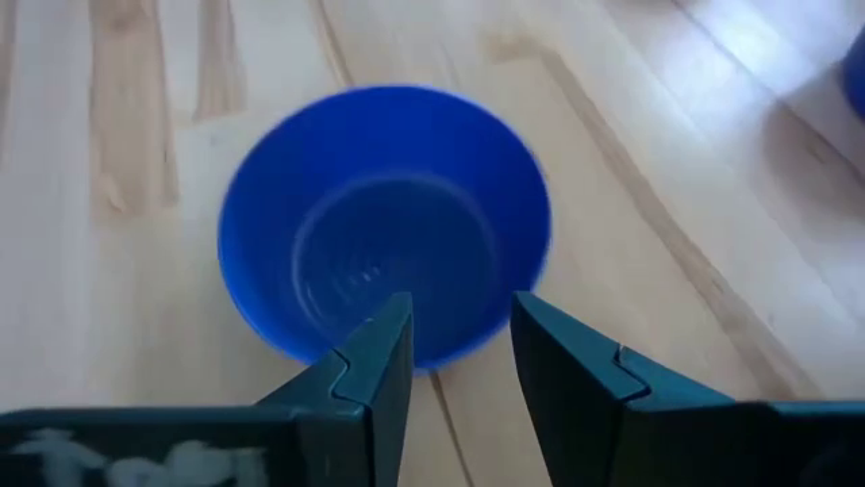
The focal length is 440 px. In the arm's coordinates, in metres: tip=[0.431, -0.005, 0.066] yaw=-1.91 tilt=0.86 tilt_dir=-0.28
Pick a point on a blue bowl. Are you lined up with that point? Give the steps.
Blue bowl: pixel (385, 198)
Spot straight below the gripper: (469, 378)
Gap right in the image ≈ -0.037 m
Gap up in the image ≈ 0.083 m
Image right, in the arm's axes = (cos(yaw), sin(yaw)) = (cos(-1.91), sin(-1.91)) = (-0.333, -0.943)
Image up, in the arm's axes = (-sin(yaw), cos(yaw)) = (0.943, -0.333)
Move = gap right · image right + gap up · image up = -0.037 · (-0.333, -0.943) + 0.083 · (0.943, -0.333) = (0.091, 0.007) m
Target = tip + move = (0.431, -0.005) + (0.091, 0.007) = (0.522, 0.002) m
Distance to move = √(0.091² + 0.007²) = 0.091 m
Lined up (within 0.02 m)? 0.091 ≥ 0.02, so no
